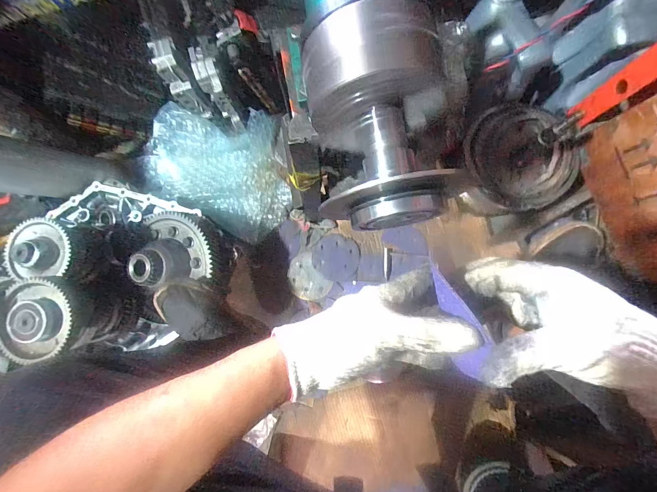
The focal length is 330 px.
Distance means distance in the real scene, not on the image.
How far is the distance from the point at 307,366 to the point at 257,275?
639 millimetres

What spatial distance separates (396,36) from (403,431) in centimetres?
81.0

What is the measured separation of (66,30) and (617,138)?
42.95 inches

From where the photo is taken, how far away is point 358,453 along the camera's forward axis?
0.78 meters

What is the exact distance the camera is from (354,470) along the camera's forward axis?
0.78 meters

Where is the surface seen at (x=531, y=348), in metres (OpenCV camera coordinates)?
(0.141, 0.071, 0.230)

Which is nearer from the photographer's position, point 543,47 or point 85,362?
point 543,47

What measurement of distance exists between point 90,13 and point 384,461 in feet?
3.96

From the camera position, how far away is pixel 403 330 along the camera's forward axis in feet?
0.79

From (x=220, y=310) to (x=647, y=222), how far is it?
754 millimetres

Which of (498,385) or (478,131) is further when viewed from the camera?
(478,131)

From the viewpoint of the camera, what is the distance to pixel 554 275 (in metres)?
0.25

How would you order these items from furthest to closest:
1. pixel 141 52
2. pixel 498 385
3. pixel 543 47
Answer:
pixel 141 52 > pixel 543 47 > pixel 498 385

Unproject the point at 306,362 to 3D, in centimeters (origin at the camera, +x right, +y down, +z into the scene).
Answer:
(-1.7, 8.8, 24.8)

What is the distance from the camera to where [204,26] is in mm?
669

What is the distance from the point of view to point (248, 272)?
85.2 centimetres

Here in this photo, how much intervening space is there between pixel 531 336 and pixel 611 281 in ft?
1.90

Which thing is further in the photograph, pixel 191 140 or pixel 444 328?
pixel 191 140

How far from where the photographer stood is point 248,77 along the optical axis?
70.0 cm

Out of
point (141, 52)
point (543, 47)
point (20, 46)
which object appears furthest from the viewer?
point (141, 52)

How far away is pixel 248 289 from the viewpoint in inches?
33.87

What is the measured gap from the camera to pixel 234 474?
31.7 centimetres

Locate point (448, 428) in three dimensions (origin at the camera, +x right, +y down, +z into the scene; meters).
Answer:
(0.279, 0.428, 0.772)
